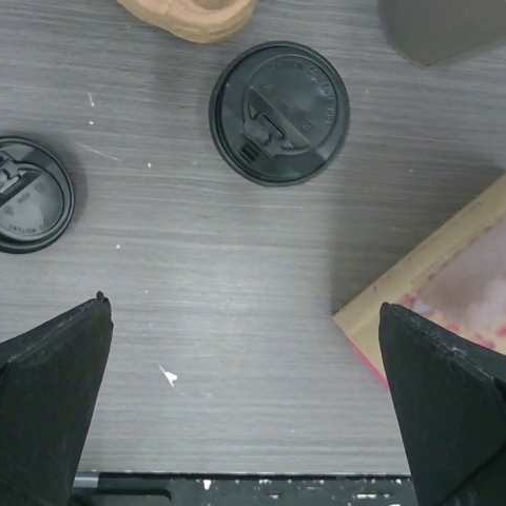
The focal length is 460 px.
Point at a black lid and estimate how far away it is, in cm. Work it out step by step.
Location: (278, 105)
Edges: (229, 164), (329, 64)
Size in pixels = sqrt((329 - 229)^2 + (164 - 64)^2) = 141 px
Real size: about 8.6 cm
Depth = focal length * real size / size in pixels = 460 * 8.6 / 141 = 28.1 cm
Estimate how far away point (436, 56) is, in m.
0.355
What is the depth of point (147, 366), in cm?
41.0
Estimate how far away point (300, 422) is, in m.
0.439
